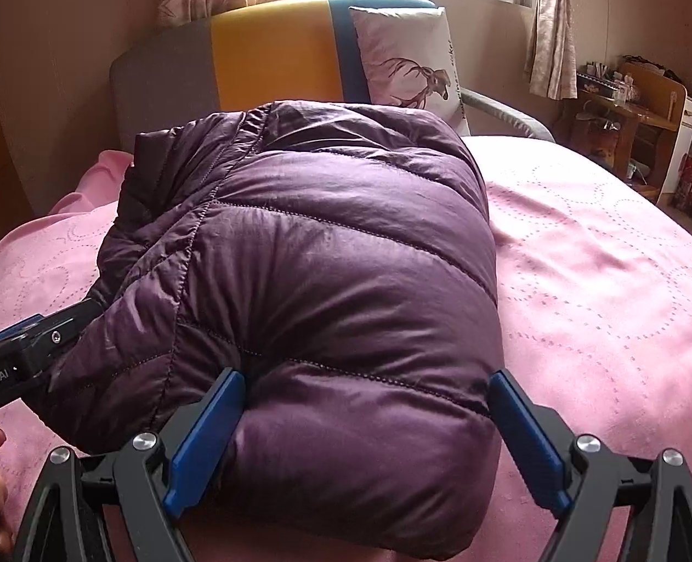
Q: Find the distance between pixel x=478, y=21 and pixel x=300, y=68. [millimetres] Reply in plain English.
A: A straight line from pixel x=478, y=21 to pixel x=300, y=68 would be 876 mm long.
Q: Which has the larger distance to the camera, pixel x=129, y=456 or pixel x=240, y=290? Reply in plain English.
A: When pixel x=129, y=456 and pixel x=240, y=290 are compared by camera distance, the farther is pixel x=240, y=290.
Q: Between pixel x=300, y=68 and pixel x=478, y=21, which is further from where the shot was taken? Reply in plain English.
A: When pixel x=478, y=21 and pixel x=300, y=68 are compared by camera distance, the farther is pixel x=478, y=21.
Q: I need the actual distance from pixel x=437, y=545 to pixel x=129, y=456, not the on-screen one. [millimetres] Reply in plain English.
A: The vector from pixel x=437, y=545 to pixel x=129, y=456 has a length of 95 mm.
